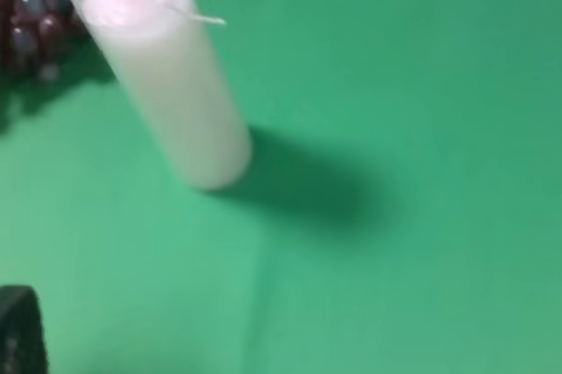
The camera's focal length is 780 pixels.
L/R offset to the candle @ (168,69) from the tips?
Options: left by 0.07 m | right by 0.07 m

left by 0.07 m

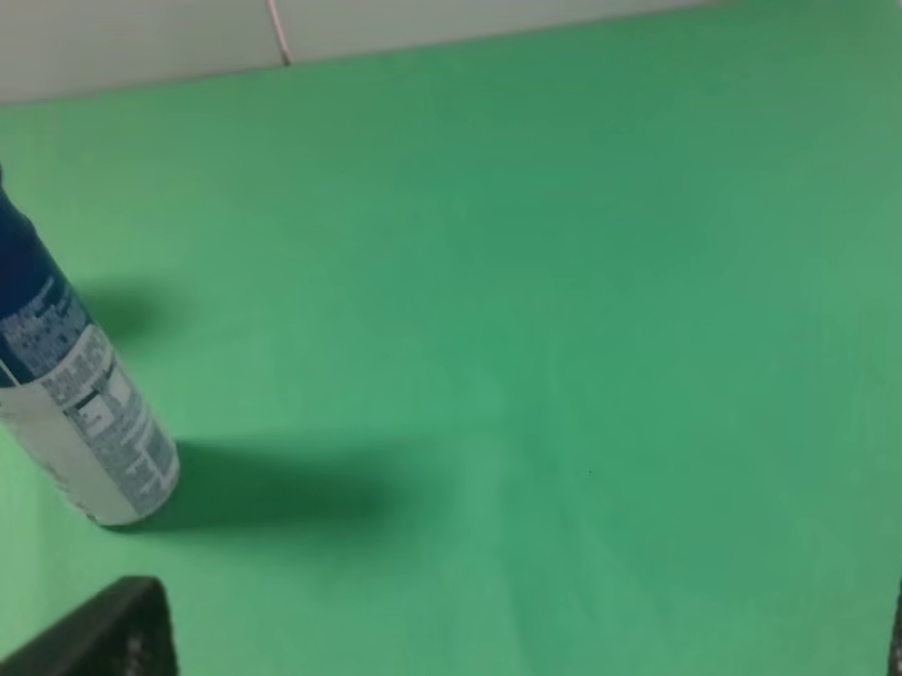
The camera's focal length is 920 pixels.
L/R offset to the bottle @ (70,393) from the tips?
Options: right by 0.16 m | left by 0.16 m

left by 0.16 m

